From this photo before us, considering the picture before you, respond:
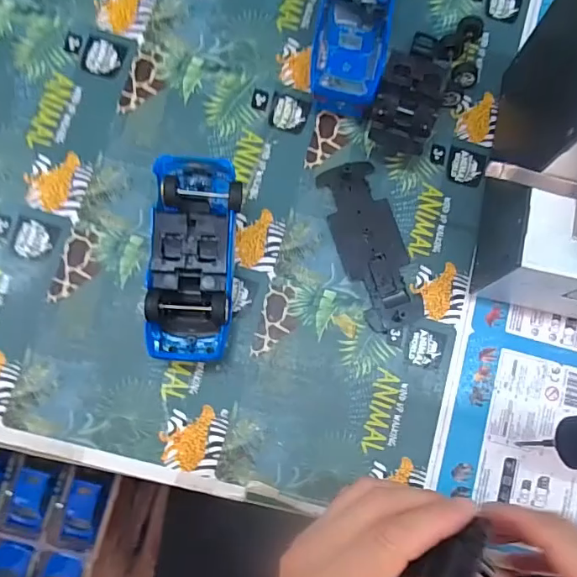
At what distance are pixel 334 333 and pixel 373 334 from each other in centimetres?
2.7

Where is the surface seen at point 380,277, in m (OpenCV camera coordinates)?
(0.068, -0.007, 0.349)

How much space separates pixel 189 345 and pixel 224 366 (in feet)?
0.094

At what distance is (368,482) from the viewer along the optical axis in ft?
0.814

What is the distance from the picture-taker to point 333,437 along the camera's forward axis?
325 millimetres

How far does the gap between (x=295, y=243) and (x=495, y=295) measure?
0.153 metres

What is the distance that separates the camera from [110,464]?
32.2 cm

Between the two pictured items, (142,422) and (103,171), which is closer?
(142,422)

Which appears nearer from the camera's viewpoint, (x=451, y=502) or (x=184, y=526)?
(x=451, y=502)

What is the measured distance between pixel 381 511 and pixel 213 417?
14.4 cm

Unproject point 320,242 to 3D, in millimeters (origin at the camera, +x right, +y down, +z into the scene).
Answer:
(25, -32, 359)

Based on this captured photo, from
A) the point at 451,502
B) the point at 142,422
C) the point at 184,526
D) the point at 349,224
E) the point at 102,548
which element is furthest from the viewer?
the point at 102,548

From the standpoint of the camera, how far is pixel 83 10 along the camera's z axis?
0.394 meters

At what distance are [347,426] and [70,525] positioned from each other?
1.543 ft

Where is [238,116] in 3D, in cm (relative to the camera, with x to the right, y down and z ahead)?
(-3.5, -12.5, 38.0)

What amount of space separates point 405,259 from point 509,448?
15.5cm

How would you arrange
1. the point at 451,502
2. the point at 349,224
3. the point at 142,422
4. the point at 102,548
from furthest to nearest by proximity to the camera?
the point at 102,548
the point at 349,224
the point at 142,422
the point at 451,502

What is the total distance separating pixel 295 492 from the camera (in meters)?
0.315

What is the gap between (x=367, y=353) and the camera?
0.339m

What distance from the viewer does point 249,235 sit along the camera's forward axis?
35.9cm

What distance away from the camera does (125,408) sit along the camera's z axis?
1.086 ft

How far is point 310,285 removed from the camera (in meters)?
0.351

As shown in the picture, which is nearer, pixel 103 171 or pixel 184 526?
pixel 103 171
